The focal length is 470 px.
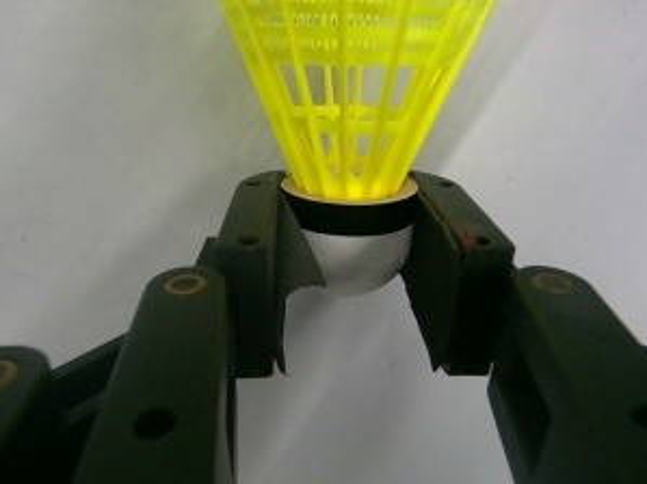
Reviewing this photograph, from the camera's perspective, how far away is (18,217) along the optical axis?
0.110m

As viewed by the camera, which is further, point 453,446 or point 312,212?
point 453,446

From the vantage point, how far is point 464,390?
0.450ft

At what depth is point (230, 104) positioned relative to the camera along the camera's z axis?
117 mm

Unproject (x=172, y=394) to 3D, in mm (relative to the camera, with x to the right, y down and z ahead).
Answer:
(-17, 17, 54)

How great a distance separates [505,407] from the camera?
78 millimetres

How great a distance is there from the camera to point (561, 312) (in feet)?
0.218

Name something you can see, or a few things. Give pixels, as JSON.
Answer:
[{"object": "yellow plastic shuttlecock", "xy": [353, 113]}]

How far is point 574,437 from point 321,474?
93mm

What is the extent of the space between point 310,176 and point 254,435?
0.257 feet

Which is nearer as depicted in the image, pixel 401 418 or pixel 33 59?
pixel 33 59

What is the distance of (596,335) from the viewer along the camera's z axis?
0.204 ft

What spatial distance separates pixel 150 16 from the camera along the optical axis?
0.364 feet

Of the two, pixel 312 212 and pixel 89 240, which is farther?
pixel 89 240

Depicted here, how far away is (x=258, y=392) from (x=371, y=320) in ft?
0.118

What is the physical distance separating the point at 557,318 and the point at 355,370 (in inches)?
2.90

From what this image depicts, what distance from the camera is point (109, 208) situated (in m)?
0.114

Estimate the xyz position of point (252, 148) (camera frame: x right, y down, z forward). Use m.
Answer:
(-0.018, -0.024, 0.119)
